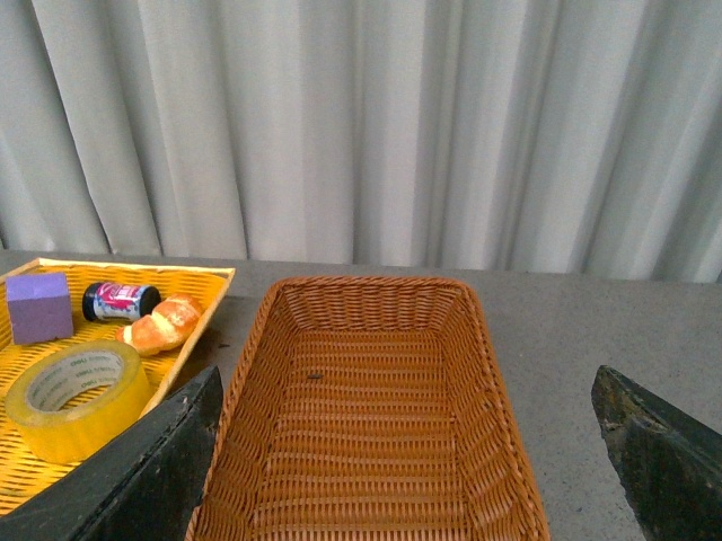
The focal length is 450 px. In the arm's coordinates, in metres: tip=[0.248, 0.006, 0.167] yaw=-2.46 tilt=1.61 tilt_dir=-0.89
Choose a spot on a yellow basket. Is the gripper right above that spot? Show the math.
Yellow basket: at (26, 476)
Spot straight below the gripper: below the image
Offset right in the image: about -0.303 m
Offset up in the image: about 0.179 m
Image right, in the arm's axes = (cos(yaw), sin(yaw)) = (cos(-2.46), sin(-2.46)) = (-0.777, -0.630)
Image up, in the arm's axes = (-sin(yaw), cos(yaw)) = (0.630, -0.777)
Move = offset right * image right + offset up * image up = -0.303 * (-0.777, -0.630) + 0.179 * (0.630, -0.777) = (0.348, 0.052) m
Target = tip + move = (0.248, 0.006) + (0.348, 0.052) = (0.596, 0.058) m
Distance to move = sqrt(0.348^2 + 0.052^2) = 0.352 m
Lined up (within 0.02 m)? 0.352 >= 0.02, so no
